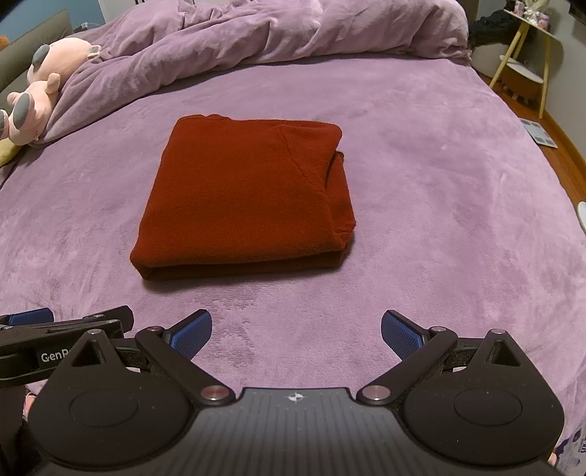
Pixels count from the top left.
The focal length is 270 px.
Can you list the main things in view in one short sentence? A folded rust-coloured cloth lies on a bed with purple bedding, with plush toys in one corner, a small table in another, and a black gripper in front.
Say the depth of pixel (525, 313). 20.6 centimeters or so.
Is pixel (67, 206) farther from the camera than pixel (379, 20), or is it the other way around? Pixel (379, 20) is further.
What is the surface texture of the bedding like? Soft and finely wrinkled
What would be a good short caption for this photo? Gripper facing a folded cloth on a bed
